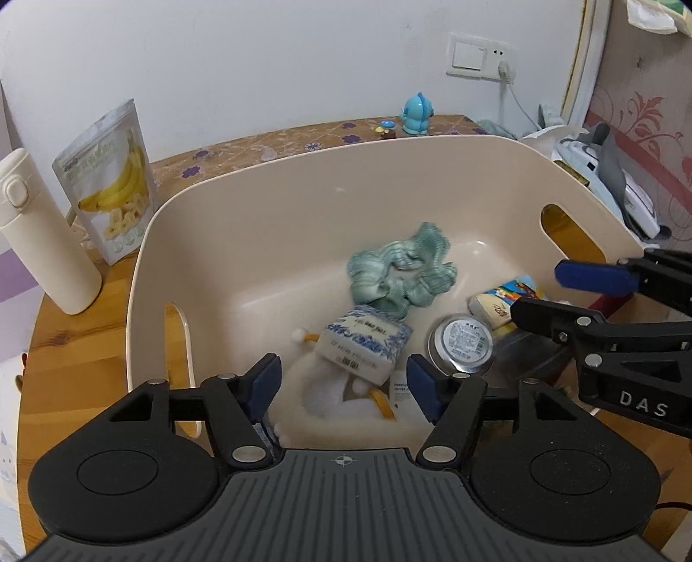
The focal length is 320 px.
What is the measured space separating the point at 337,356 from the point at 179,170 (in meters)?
0.402

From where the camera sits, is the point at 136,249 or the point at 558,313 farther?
the point at 136,249

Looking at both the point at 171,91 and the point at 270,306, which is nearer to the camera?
the point at 270,306

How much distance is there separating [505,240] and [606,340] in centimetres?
20.6

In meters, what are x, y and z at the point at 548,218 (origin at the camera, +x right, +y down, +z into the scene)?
(0.217, -0.069, 0.291)

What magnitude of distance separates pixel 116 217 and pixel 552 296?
44.2cm

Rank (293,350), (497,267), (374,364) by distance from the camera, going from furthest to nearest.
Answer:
(497,267) → (293,350) → (374,364)

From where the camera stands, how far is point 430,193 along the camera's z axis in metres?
0.257

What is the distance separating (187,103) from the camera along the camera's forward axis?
1.340 ft

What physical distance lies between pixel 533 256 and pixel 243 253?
0.251m

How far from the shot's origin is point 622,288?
0.133 m

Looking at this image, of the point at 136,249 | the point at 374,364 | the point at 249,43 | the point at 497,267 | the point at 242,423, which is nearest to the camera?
the point at 242,423

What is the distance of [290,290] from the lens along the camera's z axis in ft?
0.892

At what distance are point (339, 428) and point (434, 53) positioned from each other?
0.598 metres

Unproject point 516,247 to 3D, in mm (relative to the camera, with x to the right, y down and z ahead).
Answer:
(165, -34, 278)

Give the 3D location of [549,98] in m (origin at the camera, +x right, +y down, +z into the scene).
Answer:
(0.512, -0.462, 0.586)

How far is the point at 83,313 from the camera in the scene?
0.863ft

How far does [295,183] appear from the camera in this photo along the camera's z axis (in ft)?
0.692

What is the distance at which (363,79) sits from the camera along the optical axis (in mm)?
473

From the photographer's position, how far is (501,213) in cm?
27.6

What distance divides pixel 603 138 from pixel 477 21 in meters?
0.346

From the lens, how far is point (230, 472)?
5.7 cm

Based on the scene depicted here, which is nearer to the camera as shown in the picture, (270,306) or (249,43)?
(270,306)
